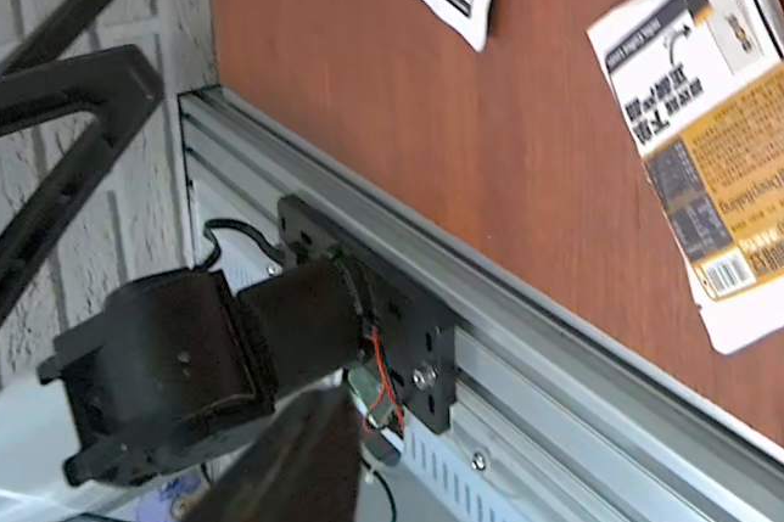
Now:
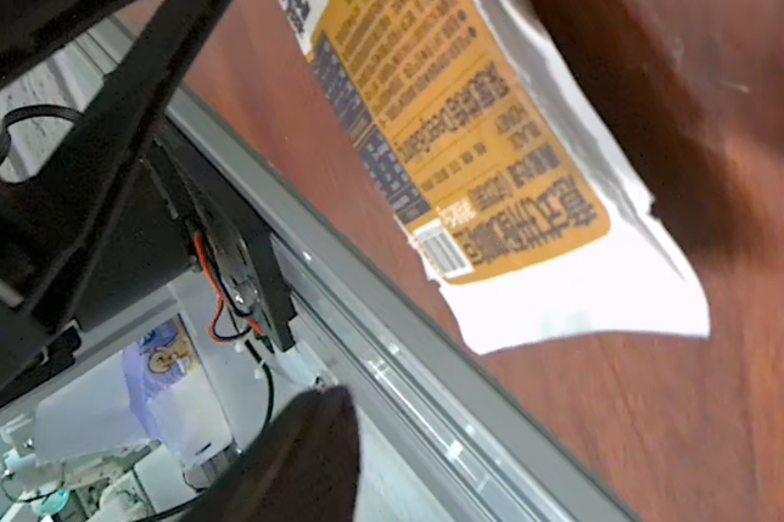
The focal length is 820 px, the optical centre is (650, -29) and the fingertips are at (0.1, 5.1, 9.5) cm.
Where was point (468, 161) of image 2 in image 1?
[783, 204]
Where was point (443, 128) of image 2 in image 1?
[770, 186]
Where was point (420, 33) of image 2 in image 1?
[773, 134]
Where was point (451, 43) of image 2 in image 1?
out of view
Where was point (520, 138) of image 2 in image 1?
out of view
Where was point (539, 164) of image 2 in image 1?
out of view
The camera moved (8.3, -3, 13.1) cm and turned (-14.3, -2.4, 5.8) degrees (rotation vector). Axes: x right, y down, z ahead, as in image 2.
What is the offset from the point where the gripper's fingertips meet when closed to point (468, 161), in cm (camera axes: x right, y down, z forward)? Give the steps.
Match in image 1: (783, 204)
Lens distortion: small
Without the rotation = (783, 204) rotated by (14.3, 2.4, -5.8) degrees = (825, -21)
Disparity in x = 825 - 468 = 357 px
Pixels from centre = 825 - 650 = 175 px
Depth = (focal length * move right - pixels from centre * move ahead) / disparity = (820 * 8.3 - 175 * 13.1) / 357 = (6806 - 2292.5) / 357 = 4513.5 / 357 = 12.6 cm
Right of the camera ~ -2.8 cm
Down from the camera ~ 2.7 cm
Offset = (right, down, depth) - fingertips = (-2.8, 2.7, 12.6) - (0.1, 5.1, 9.5) = (-2.9, -2.4, 3.1) cm
Between the fingers? no
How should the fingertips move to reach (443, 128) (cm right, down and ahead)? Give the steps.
Match in image 1: (770, 186)
Lens distortion: small
Without the rotation = (770, 186) rotated by (14.3, 2.4, -5.8) degrees = (812, -37)
Disparity in x = 812 - 443 = 369 px
Pixels from centre = 812 - 650 = 162 px
Depth = (focal length * move right - pixels from centre * move ahead) / disparity = (820 * 8.3 - 162 * 13.1) / 369 = (6806 - 2122.2) / 369 = 4683.8 / 369 = 12.7 cm
Right of the camera = (x - centre x) * depth / focal length = (443 - 650) * 12.7 / 820 = -3.2 cm
Down from the camera = (y - centre y) * depth / focal length = (128 - (-29)) * 12.7 / 820 = 2.4 cm
Offset = (right, down, depth) - fingertips = (-3.2, 2.4, 12.7) - (0.1, 5.1, 9.5) = (-3.3, -2.7, 3.2) cm
Between the fingers? no
